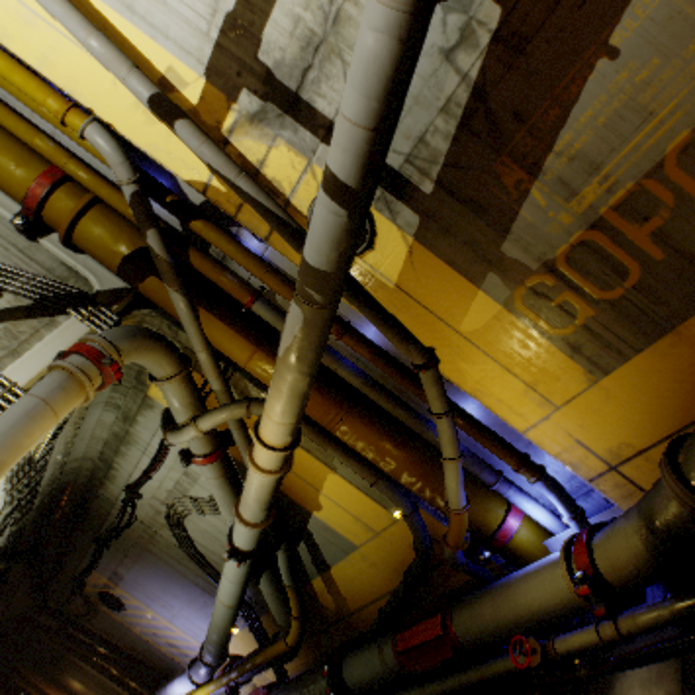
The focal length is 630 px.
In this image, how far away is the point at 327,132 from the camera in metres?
6.49

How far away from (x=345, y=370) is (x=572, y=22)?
4990 millimetres

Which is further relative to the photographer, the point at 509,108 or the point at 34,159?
the point at 34,159

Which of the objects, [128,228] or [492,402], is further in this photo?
[128,228]

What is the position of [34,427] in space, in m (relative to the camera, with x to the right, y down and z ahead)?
(-3.42, 0.86, 6.92)

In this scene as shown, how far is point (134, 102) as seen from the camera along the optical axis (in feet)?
23.6

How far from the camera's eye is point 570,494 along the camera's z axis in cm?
891

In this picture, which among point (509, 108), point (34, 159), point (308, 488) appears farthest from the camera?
point (308, 488)

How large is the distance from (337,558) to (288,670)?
5624mm

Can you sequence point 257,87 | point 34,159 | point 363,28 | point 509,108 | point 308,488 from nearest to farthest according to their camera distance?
point 363,28, point 509,108, point 257,87, point 34,159, point 308,488

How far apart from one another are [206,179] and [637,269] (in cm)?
490

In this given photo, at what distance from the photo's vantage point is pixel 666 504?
6269 millimetres

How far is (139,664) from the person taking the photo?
61.0ft

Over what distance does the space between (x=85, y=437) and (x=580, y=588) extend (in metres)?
9.07

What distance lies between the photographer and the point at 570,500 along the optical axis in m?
8.42

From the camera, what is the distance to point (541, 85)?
17.8ft

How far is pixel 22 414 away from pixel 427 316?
4.66 metres

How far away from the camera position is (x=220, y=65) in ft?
21.3

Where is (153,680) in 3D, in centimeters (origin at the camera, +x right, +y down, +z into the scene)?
(-585, 1003, 1937)

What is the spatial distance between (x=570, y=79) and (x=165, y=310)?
5.96 m

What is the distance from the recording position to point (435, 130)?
604 centimetres

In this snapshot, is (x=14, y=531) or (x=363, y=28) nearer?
(x=363, y=28)

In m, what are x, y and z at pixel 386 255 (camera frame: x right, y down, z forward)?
(0.45, -1.07, 7.13)
